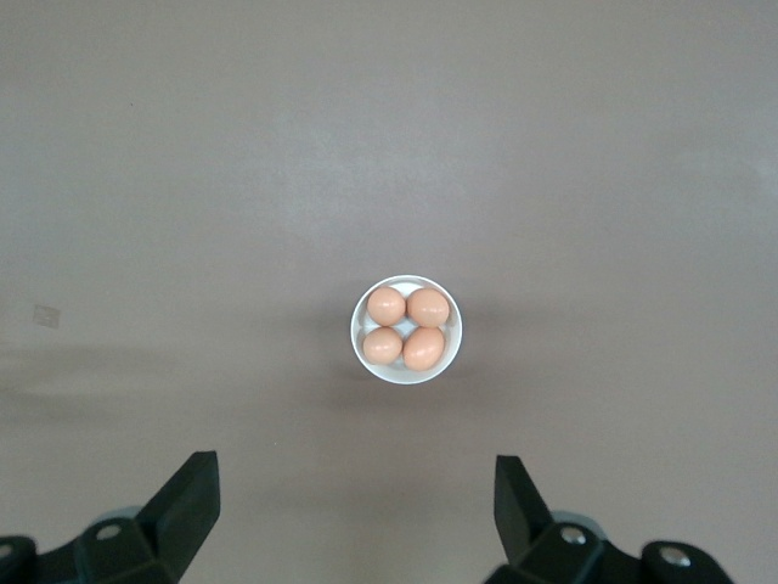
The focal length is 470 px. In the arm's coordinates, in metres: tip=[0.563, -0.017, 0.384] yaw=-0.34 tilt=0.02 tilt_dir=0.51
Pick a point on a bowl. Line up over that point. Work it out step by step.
Bowl: pixel (395, 371)
Where the gripper would land: (374, 318)
Error right in the image: about 0.022 m
Error up in the image: about -0.062 m
Image right, in the arm's axes = (cos(yaw), sin(yaw)) = (cos(-0.34), sin(-0.34)) = (0.943, -0.333)
Image up, in the arm's axes = (-sin(yaw), cos(yaw)) = (0.333, 0.943)
Move = error right * image right + error up * image up = 0.022 * (0.943, -0.333) + (-0.062) * (0.333, 0.943) = (0.000, -0.066) m
New position = tip + move = (0.563, -0.017) + (0.000, -0.066) = (0.563, -0.083) m
Length of the move = sqrt(0.000^2 + (-0.066)^2) = 0.066 m
Lined up before the move (within 0.02 m)? 0.066 >= 0.02, so no
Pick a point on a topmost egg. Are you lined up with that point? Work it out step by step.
Topmost egg: pixel (384, 303)
Where the gripper would land: (374, 318)
Error right in the image: about 0.010 m
Error up in the image: about 0.015 m
Image right, in the arm's axes = (cos(yaw), sin(yaw)) = (cos(-0.34), sin(-0.34)) = (0.943, -0.333)
Image up, in the arm's axes = (-sin(yaw), cos(yaw)) = (0.333, 0.943)
Move = error right * image right + error up * image up = 0.010 * (0.943, -0.333) + 0.015 * (0.333, 0.943) = (0.014, 0.011) m
New position = tip + move = (0.563, -0.017) + (0.014, 0.011) = (0.577, -0.006) m
Length of the move = sqrt(0.014^2 + 0.011^2) = 0.018 m
Lined up (within 0.02 m)? 0.018 < 0.02, so yes
